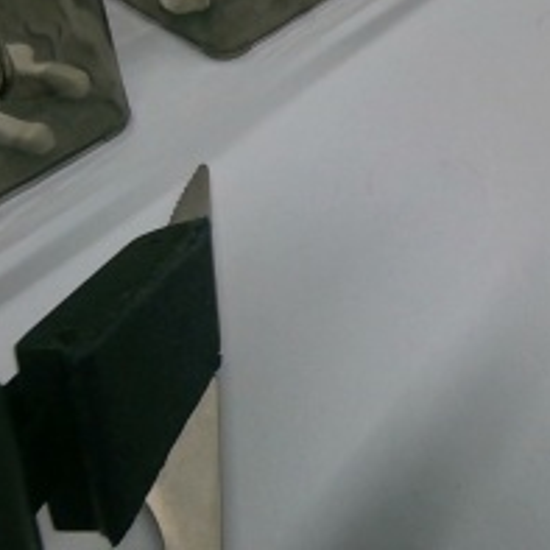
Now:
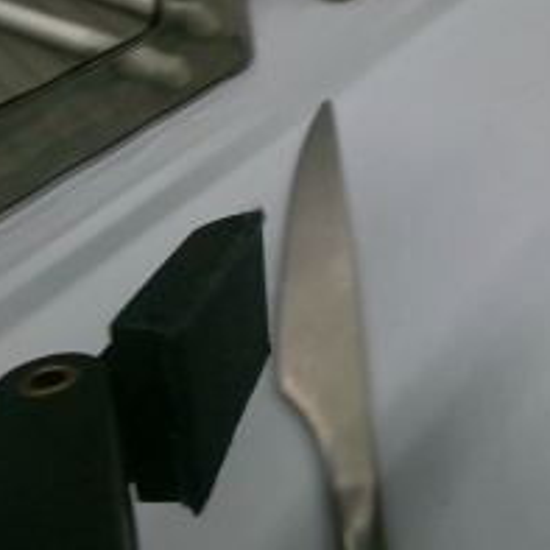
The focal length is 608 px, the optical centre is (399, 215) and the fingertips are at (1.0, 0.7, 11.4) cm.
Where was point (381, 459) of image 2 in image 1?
out of view
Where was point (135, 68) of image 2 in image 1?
out of view
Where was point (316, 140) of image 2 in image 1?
[190, 204]
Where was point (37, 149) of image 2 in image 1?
out of view
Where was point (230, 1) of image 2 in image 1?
[100, 63]
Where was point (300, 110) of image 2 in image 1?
[177, 173]
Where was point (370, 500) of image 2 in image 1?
out of view
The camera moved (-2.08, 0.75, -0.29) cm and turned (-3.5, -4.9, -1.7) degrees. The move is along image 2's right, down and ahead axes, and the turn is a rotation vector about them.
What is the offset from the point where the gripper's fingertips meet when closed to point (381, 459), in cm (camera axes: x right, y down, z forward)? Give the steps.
In image 1: out of view, so can't triangulate
Estimated depth ≈ 14.2 cm
Right of the camera = (x − centre x) × depth ÷ focal length = (381 − 399) × 14.2 ÷ 608 = -0.4 cm
Down from the camera = (y − centre y) × depth ÷ focal length = (459 − 215) × 14.2 ÷ 608 = 5.7 cm
From the fingertips = (right, down, depth) − fingertips = (-0.4, 5.7, 14.2) − (1.0, 0.7, 11.4) = (-1.4, 5.0, 2.8) cm
Between the fingers? no
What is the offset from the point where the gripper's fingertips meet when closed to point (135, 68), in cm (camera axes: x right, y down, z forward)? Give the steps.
In image 1: out of view, so can't triangulate
Estimated depth ≈ 17.3 cm
Right of the camera = (x − centre x) × depth ÷ focal length = (135 − 399) × 17.3 ÷ 608 = -7.5 cm
Down from the camera = (y − centre y) × depth ÷ focal length = (68 − 215) × 17.3 ÷ 608 = -4.2 cm
From the fingertips = (right, down, depth) − fingertips = (-7.5, -4.2, 17.3) − (1.0, 0.7, 11.4) = (-8.5, -4.9, 5.9) cm
Between the fingers? no
